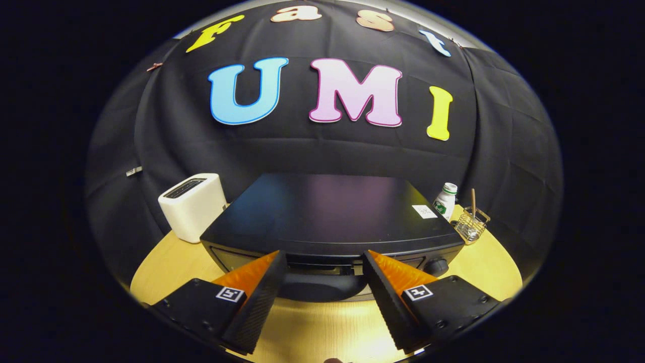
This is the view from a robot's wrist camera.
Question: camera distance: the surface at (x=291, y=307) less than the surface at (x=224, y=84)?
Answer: yes

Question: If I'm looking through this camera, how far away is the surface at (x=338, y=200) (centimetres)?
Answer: The distance between the lens and the surface at (x=338, y=200) is 23 centimeters.

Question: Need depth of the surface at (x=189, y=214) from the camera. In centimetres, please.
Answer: Relative to the camera, the surface at (x=189, y=214) sits at a depth of 30 centimeters.

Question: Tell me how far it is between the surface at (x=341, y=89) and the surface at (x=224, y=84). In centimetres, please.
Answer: The straight-line distance between the surface at (x=341, y=89) and the surface at (x=224, y=84) is 45 centimeters.

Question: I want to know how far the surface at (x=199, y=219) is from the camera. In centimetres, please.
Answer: From the lens, the surface at (x=199, y=219) is about 33 centimeters away.

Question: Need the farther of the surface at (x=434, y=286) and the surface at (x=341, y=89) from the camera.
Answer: Between the surface at (x=434, y=286) and the surface at (x=341, y=89), the greater distance from the camera belongs to the surface at (x=341, y=89).

